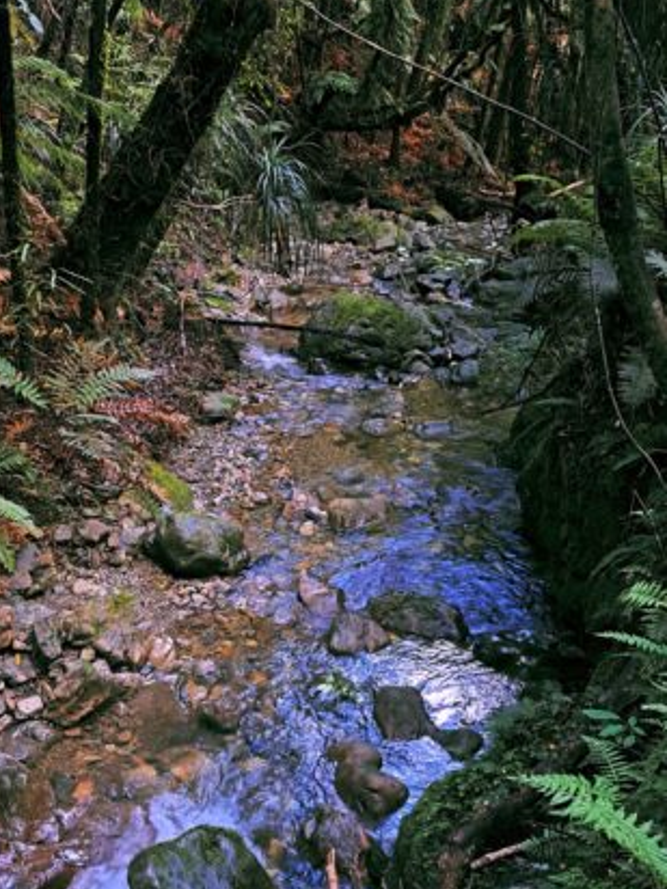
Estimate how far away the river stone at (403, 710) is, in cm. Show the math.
Endpoints: (372, 715), (429, 715)
Physical span ~ 25.0 cm
Span in the image = 429 - 372 = 57 px
Focal length ~ 920 px
Distance = focal length * physical span / span in the image = 920 * 25.0 / 57 = 403.5 cm
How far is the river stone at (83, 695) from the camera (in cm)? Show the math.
Endpoints: (45, 716), (114, 673)
Physical span ~ 34.5 cm
Span in the image = sqrt((114 - 45)**2 + (716 - 673)**2) = 81 px
Distance = focal length * physical span / span in the image = 920 * 34.5 / 81 = 391.9 cm
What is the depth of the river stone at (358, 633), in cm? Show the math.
Endpoints: (325, 636), (389, 636)
Physical span ~ 31.5 cm
Span in the image = 389 - 325 = 64 px
Distance = focal length * physical span / span in the image = 920 * 31.5 / 64 = 452.8 cm
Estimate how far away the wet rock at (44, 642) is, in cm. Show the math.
Endpoints: (37, 620), (48, 671)
Physical span ~ 22.6 cm
Span in the image = sqrt((48 - 37)**2 + (671 - 620)**2) = 52 px
Distance = focal length * physical span / span in the image = 920 * 22.6 / 52 = 399.8 cm
